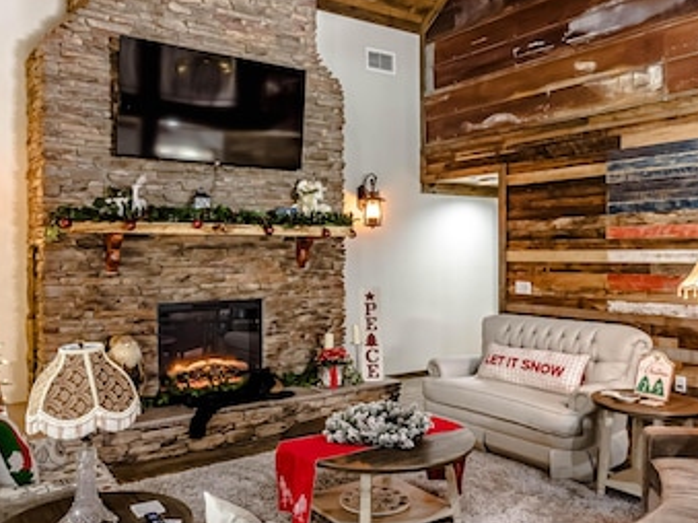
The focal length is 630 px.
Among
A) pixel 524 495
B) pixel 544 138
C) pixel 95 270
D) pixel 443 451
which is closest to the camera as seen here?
pixel 443 451

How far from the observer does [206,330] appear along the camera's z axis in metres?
5.47

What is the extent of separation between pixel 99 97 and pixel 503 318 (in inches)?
149

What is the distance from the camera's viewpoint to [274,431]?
512 cm

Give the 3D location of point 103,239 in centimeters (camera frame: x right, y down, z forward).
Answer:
(-190, -17, 485)

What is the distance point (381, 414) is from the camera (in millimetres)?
3538

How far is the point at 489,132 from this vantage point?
625 centimetres

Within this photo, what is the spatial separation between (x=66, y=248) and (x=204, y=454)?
185 cm

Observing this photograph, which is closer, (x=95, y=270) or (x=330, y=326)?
(x=95, y=270)

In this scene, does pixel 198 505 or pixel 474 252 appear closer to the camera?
pixel 198 505

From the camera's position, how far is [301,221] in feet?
18.3

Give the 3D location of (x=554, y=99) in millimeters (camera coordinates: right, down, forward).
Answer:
(1792, -1412, 5614)

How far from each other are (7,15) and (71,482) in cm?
404

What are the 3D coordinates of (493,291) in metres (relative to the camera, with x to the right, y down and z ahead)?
(1.82, 0.38, 8.13)

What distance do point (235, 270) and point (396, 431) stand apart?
2.67m

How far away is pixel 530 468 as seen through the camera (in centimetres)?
429

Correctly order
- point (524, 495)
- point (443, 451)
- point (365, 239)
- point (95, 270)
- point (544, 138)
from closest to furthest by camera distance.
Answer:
1. point (443, 451)
2. point (524, 495)
3. point (95, 270)
4. point (544, 138)
5. point (365, 239)

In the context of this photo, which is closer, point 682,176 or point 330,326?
point 682,176

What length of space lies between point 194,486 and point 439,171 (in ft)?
14.1

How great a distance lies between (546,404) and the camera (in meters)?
4.27

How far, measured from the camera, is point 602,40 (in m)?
5.26

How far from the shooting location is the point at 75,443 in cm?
422

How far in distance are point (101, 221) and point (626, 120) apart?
163 inches
